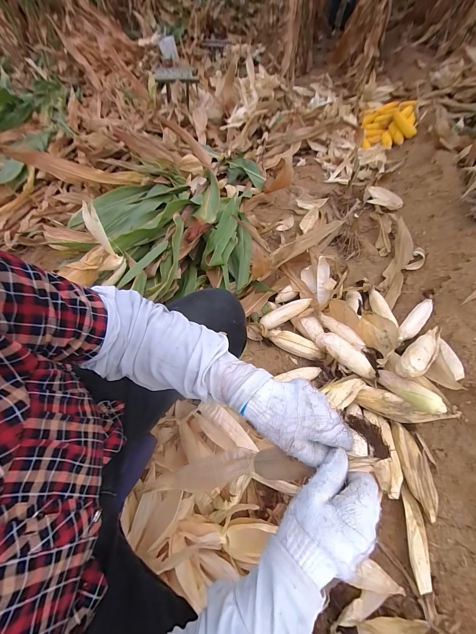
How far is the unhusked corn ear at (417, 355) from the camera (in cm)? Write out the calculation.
Edges: (438, 327), (401, 375)
True size ~ 18.0 cm
Size in pixels = sqrt((438 - 401)**2 + (375 - 327)**2) = 61 px
Focal length ~ 260 px
Depth = focal length * true size / size in pixels = 260 * 18.0 / 61 = 76.7 cm
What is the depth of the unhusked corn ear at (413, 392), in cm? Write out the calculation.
Edges: (378, 372), (447, 412)
True size ~ 22.0 cm
Size in pixels = sqrt((447 - 378)**2 + (412 - 372)**2) = 80 px
Depth = focal length * true size / size in pixels = 260 * 22.0 / 80 = 71.5 cm
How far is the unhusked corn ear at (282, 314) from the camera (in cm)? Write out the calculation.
Edges: (262, 326), (311, 298)
True size ~ 20.2 cm
Size in pixels = sqrt((311 - 262)**2 + (326 - 298)**2) = 56 px
Depth = focal length * true size / size in pixels = 260 * 20.2 / 56 = 93.8 cm
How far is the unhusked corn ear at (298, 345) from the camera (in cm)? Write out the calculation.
Edges: (267, 332), (322, 359)
True size ~ 21.1 cm
Size in pixels = sqrt((322 - 267)**2 + (359 - 332)**2) = 61 px
Depth = focal length * true size / size in pixels = 260 * 21.1 / 61 = 89.9 cm
